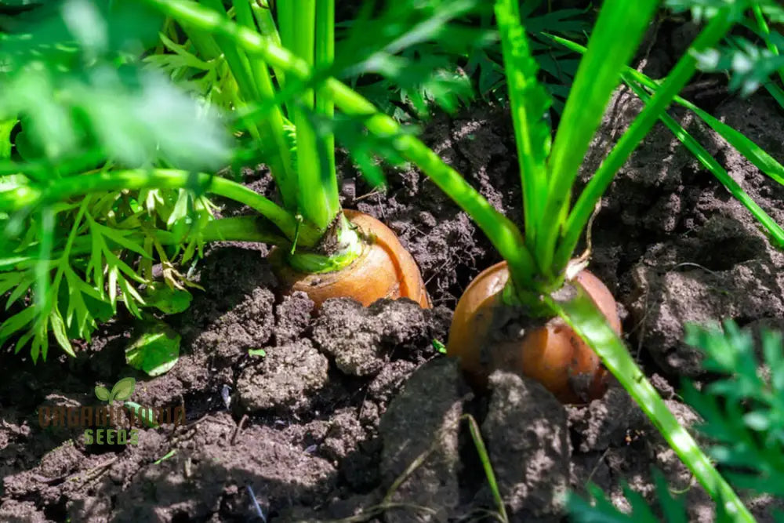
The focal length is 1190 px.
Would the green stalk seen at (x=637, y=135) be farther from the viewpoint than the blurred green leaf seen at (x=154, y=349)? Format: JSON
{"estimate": false}
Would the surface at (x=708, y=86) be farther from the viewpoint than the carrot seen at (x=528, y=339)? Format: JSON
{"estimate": true}
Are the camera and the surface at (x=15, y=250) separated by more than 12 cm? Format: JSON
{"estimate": true}
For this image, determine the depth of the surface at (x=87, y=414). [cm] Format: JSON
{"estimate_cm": 31.3}
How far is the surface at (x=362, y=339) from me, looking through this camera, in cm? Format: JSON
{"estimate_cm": 31.0}
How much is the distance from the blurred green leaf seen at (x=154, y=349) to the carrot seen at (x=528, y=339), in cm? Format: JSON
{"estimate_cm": 10.6}
